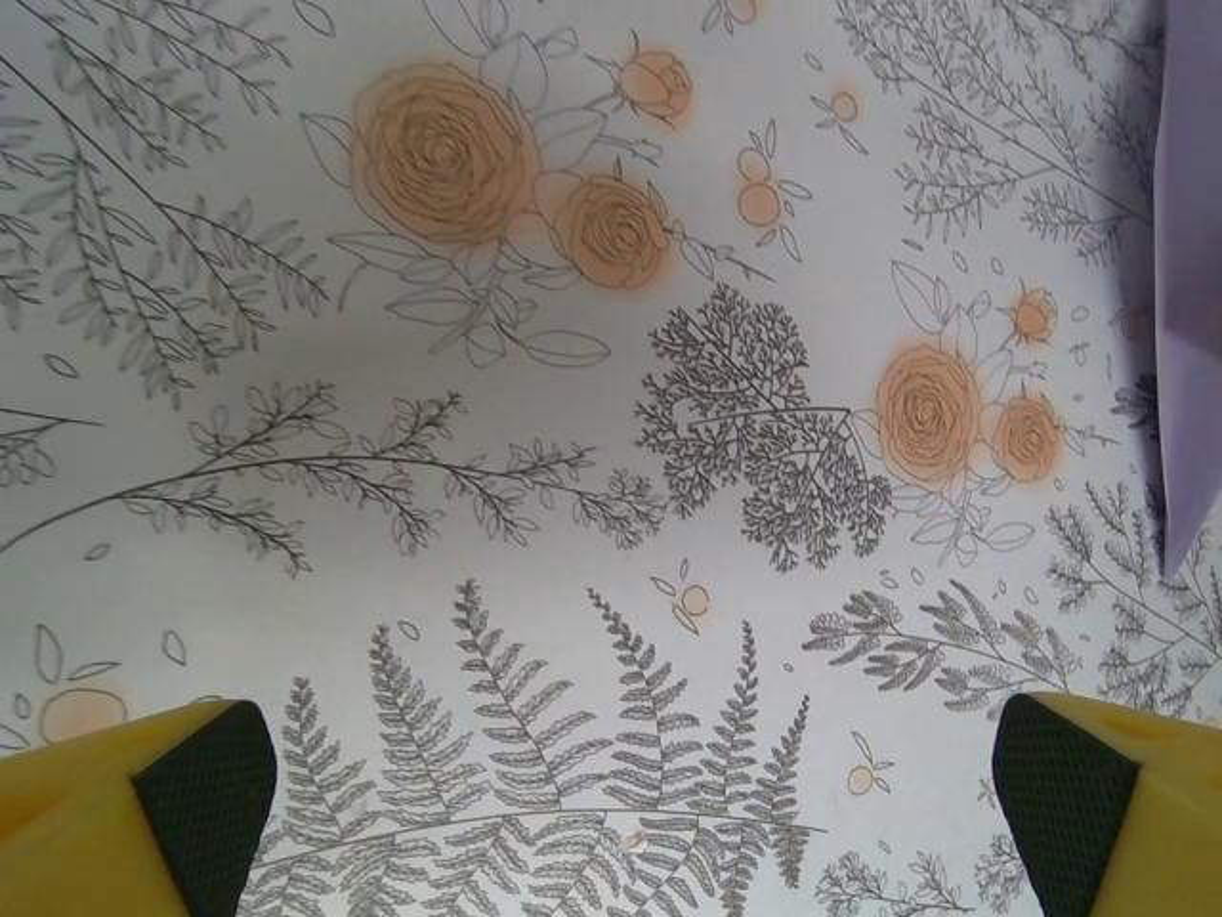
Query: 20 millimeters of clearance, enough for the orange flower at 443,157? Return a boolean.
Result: False
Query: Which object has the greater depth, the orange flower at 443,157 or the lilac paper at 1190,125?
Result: lilac paper
